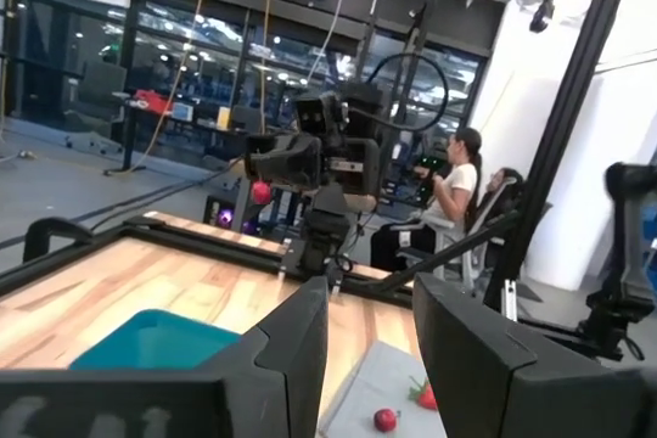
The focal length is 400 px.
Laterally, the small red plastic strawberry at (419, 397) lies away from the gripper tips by 9.7 cm to the right.
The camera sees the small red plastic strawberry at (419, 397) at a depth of 49.2 cm.
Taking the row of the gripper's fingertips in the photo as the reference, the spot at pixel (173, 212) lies above it.
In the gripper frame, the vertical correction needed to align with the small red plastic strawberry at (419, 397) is 31.8 cm down.
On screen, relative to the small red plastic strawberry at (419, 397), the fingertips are higher.
